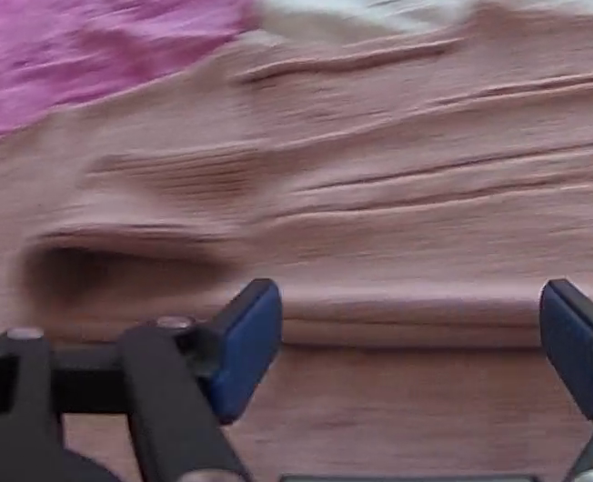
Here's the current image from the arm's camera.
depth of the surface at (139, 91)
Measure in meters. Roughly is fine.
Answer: 0.41 m
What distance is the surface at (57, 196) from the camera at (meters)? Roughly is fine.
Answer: 0.35 m
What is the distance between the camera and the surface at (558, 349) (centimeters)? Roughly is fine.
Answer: 11 cm
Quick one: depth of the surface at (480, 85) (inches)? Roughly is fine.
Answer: 12 in
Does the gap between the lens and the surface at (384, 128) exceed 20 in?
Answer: no
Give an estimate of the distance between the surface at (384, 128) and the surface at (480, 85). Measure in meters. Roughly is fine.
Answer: 0.05 m
